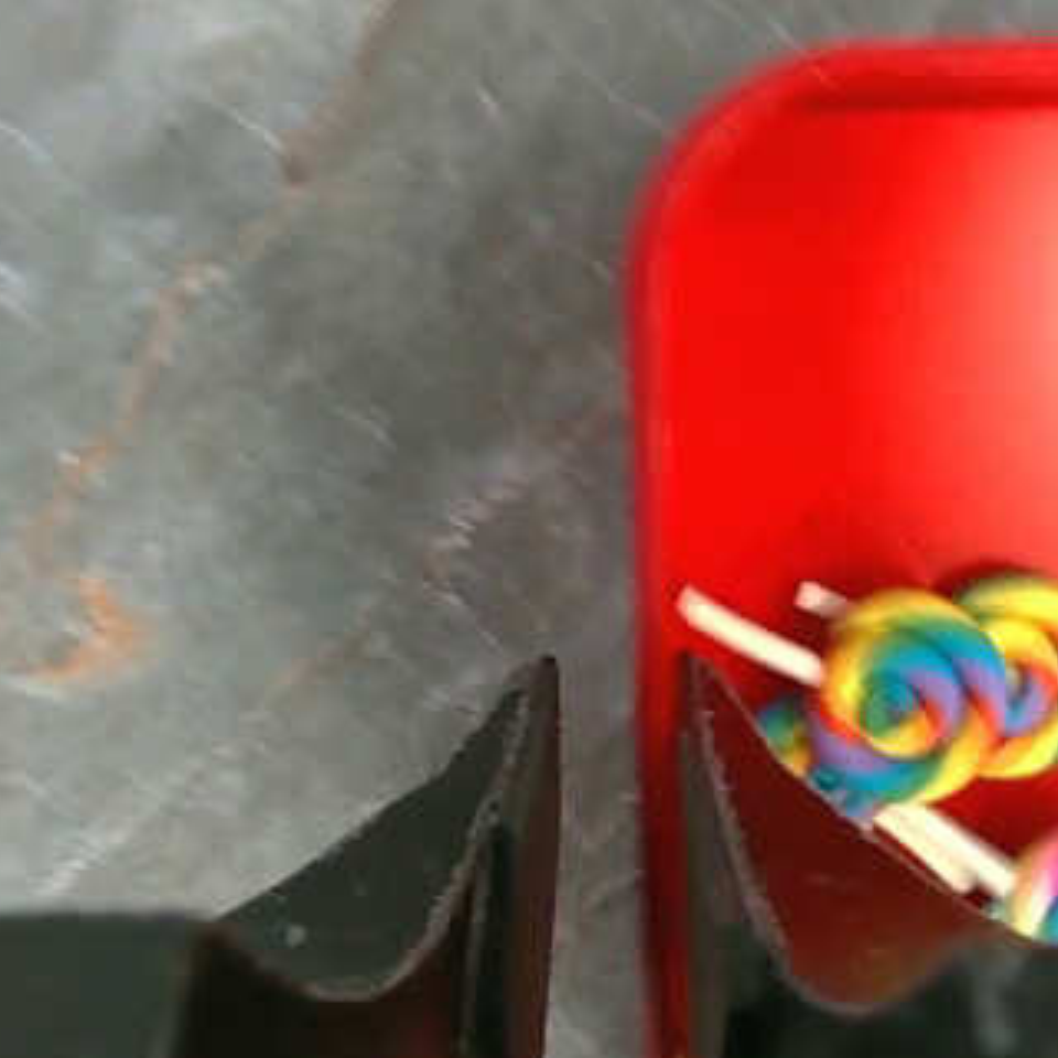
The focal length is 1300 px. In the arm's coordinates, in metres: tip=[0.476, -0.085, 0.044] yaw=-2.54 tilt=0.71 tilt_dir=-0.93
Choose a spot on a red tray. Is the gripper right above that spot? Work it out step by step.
Red tray: at (1029, 309)
Where the gripper would land: (623, 631)
Offset right in the picture ~ 0.052 m
Offset up in the picture ~ 0.043 m
Picture right, in the arm's axes = (cos(yaw), sin(yaw)) = (cos(-2.54), sin(-2.54)) = (-0.824, -0.566)
Picture up, in the arm's axes = (-sin(yaw), cos(yaw)) = (0.566, -0.824)
Move = offset right * picture right + offset up * picture up = 0.052 * (-0.824, -0.566) + 0.043 * (0.566, -0.824) = (-0.019, -0.065) m
Target = tip + move = (0.476, -0.085) + (-0.019, -0.065) = (0.457, -0.150) m
Distance to move = sqrt((-0.019)**2 + (-0.065)**2) = 0.068 m
Lined up (within 0.02 m)? 0.068 >= 0.02, so no
